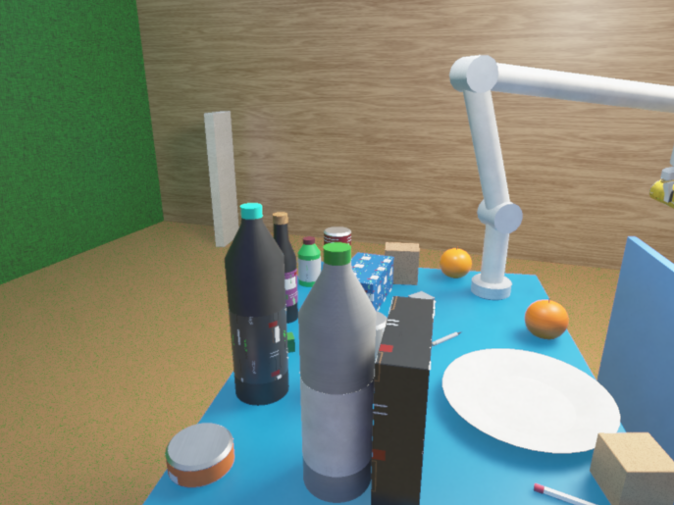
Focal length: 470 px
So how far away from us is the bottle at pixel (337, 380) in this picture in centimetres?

about 50.9 centimetres

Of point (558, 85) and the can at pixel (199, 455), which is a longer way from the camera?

point (558, 85)

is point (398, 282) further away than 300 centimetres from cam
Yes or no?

no

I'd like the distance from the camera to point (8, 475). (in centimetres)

about 167.7 centimetres

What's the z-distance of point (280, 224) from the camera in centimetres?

about 93.3 centimetres

